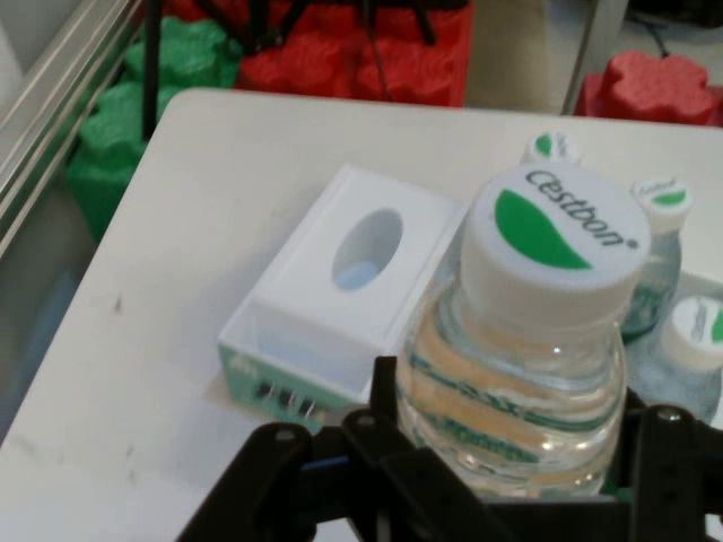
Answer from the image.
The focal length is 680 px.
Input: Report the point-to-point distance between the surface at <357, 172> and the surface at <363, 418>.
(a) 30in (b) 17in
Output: (b) 17in
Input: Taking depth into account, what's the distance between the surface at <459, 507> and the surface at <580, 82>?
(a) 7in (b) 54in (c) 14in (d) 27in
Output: (b) 54in
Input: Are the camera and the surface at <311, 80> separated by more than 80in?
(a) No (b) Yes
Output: (a) No
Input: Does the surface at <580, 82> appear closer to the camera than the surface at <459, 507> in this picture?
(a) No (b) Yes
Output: (a) No
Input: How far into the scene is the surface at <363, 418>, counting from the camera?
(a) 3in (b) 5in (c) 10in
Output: (b) 5in
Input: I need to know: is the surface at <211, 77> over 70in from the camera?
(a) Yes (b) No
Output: (b) No
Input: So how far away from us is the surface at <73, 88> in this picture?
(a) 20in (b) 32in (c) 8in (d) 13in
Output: (b) 32in
